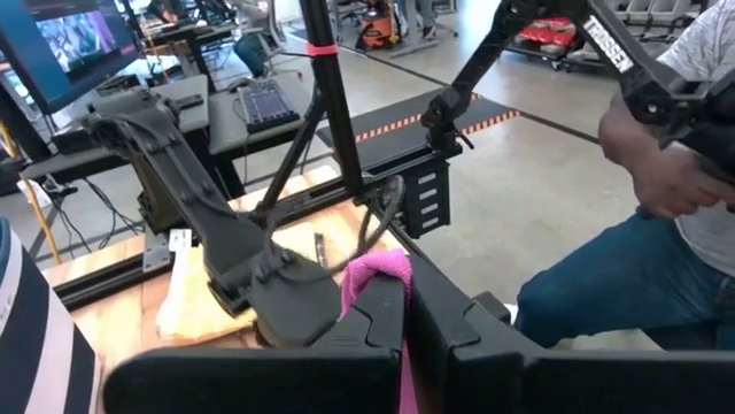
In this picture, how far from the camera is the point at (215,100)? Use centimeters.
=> 135.7
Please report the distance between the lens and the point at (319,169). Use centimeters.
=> 93.9
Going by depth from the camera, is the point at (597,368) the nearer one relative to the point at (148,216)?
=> yes
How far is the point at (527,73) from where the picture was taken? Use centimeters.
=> 350.2
